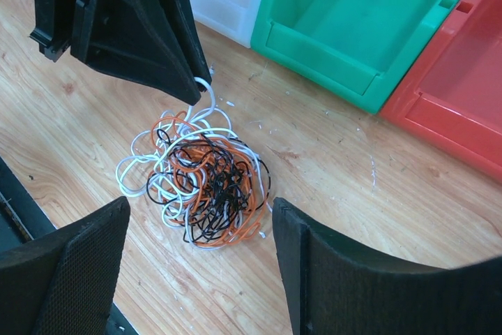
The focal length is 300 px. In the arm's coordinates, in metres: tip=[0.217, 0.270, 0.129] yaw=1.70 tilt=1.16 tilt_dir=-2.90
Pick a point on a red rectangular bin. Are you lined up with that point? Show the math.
Red rectangular bin: at (463, 49)
Spot straight below the gripper: (238, 223)
Offset right in the image ≈ 0.187 m
Offset up in the image ≈ 0.136 m
Image right, in the arm's axes = (cos(yaw), sin(yaw)) = (cos(1.70), sin(1.70)) = (-0.129, 0.992)
Image up, in the arm's axes = (-sin(yaw), cos(yaw)) = (-0.992, -0.129)
Move = offset right × image right + offset up × image up = 0.187 × (-0.129, 0.992) + 0.136 × (-0.992, -0.129) = (-0.159, 0.168) m
Goal = tip + move = (0.217, 0.270) + (-0.159, 0.168) = (0.058, 0.438) m
Distance to move = √((-0.159)² + 0.168²) = 0.231 m
Lined up (within 0.02 m)? 0.231 ≥ 0.02, so no
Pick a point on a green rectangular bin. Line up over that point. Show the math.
Green rectangular bin: at (350, 42)
Spot straight below the gripper: (238, 223)
Offset right in the image ≈ 0.105 m
Offset up in the image ≈ 0.161 m
Image right, in the arm's axes = (cos(yaw), sin(yaw)) = (cos(1.70), sin(1.70)) = (-0.129, 0.992)
Image up, in the arm's axes = (-sin(yaw), cos(yaw)) = (-0.992, -0.129)
Move = offset right × image right + offset up × image up = 0.105 × (-0.129, 0.992) + 0.161 × (-0.992, -0.129) = (-0.173, 0.083) m
Goal = tip + move = (0.217, 0.270) + (-0.173, 0.083) = (0.044, 0.353) m
Distance to move = √((-0.173)² + 0.083²) = 0.192 m
Lined up already (within 0.02 m)? 0.192 ≥ 0.02, so no
